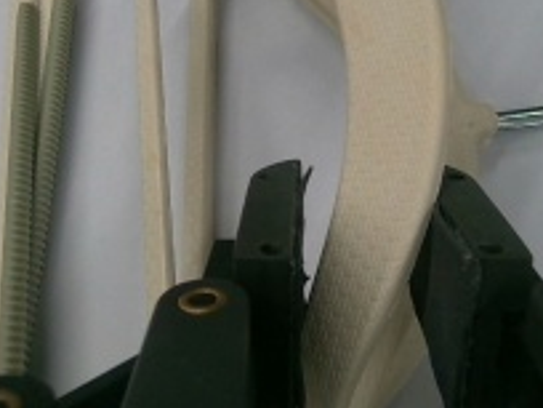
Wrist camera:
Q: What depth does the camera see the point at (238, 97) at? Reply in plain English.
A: In this image, the depth of the point at (238, 97) is roughly 16.1 cm.
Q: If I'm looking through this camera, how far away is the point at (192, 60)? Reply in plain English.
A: The point at (192, 60) lies at roughly 16.8 cm from the camera.
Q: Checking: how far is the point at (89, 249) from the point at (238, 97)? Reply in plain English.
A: Measured point to point, the point at (89, 249) and the point at (238, 97) are 5.8 cm apart.
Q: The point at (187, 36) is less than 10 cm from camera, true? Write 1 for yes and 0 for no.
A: 0
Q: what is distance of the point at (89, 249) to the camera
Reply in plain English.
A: Relative to the camera, the point at (89, 249) sits at a depth of 15.8 cm.
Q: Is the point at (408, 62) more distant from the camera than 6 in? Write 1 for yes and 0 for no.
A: 0
